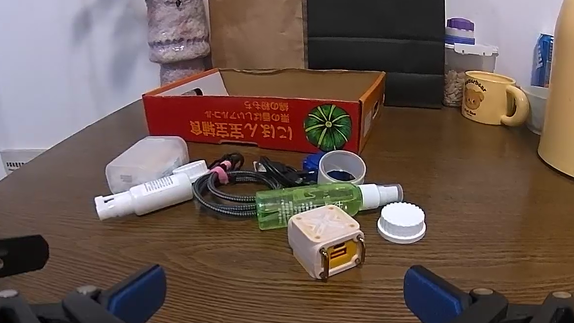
- Set the gripper width for the cream cube charger: how wide is it?
(1) 5.3 cm
(2) 3.2 cm
- 1
- Work out how far the cream cube charger is from the camera's viewpoint.
(1) 2.8 cm
(2) 5.7 cm
(3) 23.7 cm
(4) 11.6 cm
- 3
